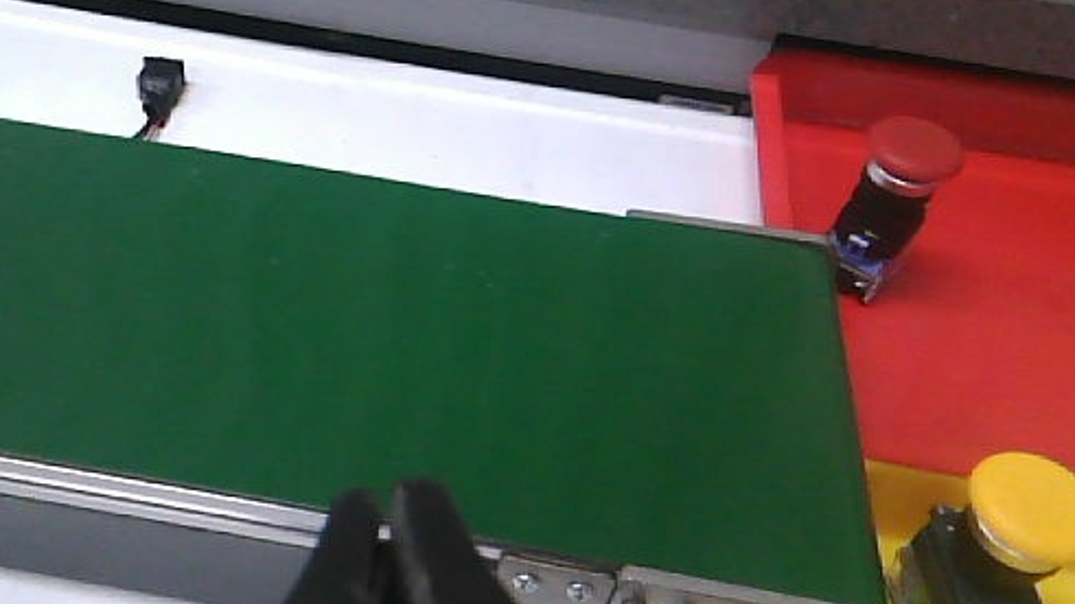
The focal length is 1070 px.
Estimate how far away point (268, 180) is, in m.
0.409
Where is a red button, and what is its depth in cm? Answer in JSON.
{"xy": [914, 149], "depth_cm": 43.2}
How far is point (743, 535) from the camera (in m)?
0.317
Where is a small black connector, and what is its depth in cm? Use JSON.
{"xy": [163, 75], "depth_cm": 54.4}
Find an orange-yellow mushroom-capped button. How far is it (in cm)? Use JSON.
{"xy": [1025, 495], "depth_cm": 32.1}
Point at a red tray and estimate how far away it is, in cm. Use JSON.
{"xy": [966, 357], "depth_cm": 46.0}
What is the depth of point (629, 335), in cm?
36.7
